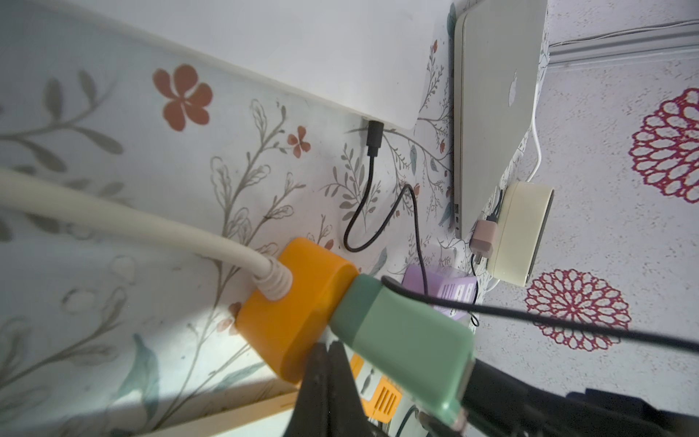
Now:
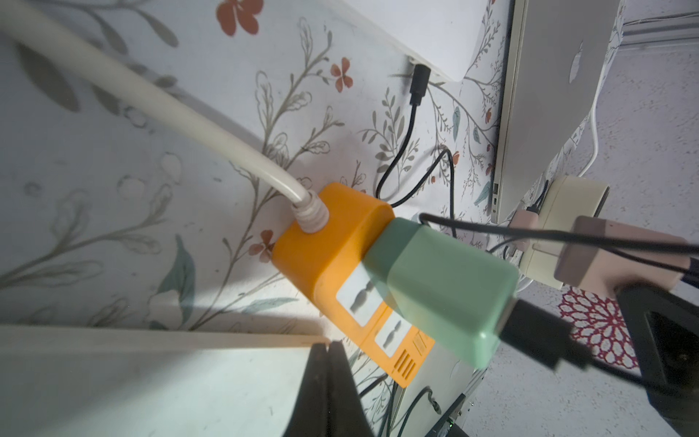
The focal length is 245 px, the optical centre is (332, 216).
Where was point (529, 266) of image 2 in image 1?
[495, 266]
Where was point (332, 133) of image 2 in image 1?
[294, 196]
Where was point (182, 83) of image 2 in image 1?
[129, 186]
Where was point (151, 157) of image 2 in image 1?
[100, 265]
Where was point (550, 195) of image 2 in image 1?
[505, 202]
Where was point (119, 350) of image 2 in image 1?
out of view
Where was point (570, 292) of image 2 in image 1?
[533, 285]
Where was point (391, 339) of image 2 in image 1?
[368, 384]
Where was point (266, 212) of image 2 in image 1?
[232, 286]
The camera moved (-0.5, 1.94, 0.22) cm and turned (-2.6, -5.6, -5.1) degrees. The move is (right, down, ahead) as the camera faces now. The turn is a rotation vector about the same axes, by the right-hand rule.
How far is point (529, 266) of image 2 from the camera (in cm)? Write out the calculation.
In image 1: (495, 266)
Lens distortion: small
With the camera's turn undone = (495, 266) rotated by (2.6, 5.6, 5.1) degrees = (525, 274)
Shift in y = 274 - 266 = 8 px, too small to triangulate
Depth by eye ≈ 47.7 cm
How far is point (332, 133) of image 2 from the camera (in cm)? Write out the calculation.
In image 1: (294, 196)
Lens distortion: small
With the camera's turn undone = (294, 196) rotated by (2.6, 5.6, 5.1) degrees = (320, 183)
Shift in y = 183 - 133 = 50 px
Pixels from centre = 183 - 216 = -33 px
Depth = (focal length × move down - pixels from centre × move ahead) / shift = (245 × 1.94 - (-33) × 0.22) / 50 = (475.3 - (-7.26)) / 50 = 482.56 / 50 = 9.7 cm
